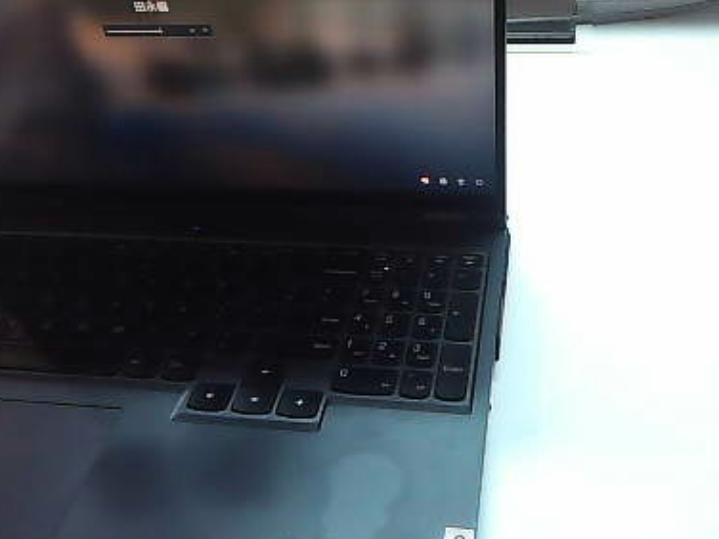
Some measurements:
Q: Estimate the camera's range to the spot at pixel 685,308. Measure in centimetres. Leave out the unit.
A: 44.0
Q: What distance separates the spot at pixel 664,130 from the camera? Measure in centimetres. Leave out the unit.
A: 58.3
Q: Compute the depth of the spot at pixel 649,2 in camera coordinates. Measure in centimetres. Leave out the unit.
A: 76.1
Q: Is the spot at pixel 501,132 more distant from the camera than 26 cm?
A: yes
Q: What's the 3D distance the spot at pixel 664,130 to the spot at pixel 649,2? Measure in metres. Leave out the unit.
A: 0.236
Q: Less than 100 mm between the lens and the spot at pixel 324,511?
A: no
